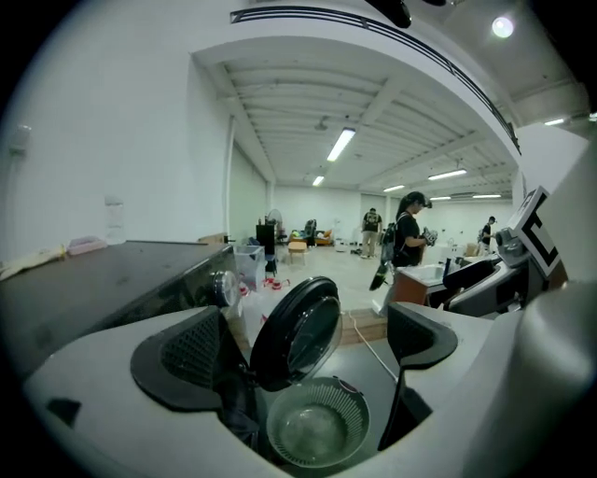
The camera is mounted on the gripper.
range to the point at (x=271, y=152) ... 334 centimetres
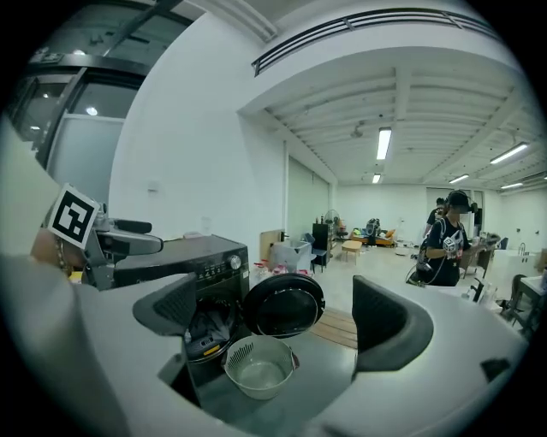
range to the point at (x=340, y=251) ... 411 centimetres
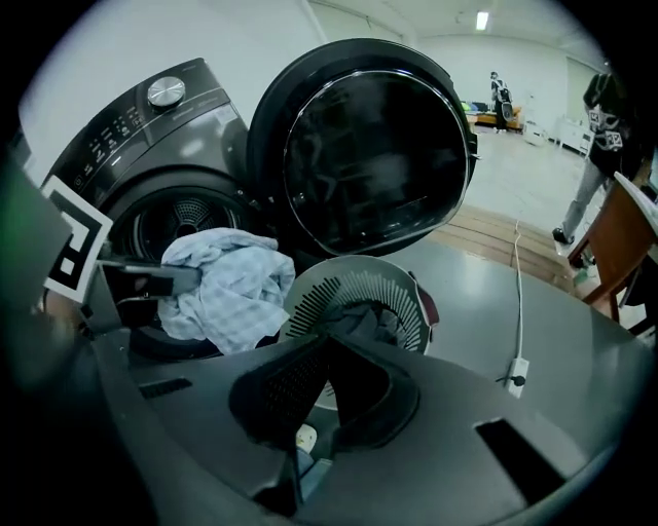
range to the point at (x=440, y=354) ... 38 centimetres
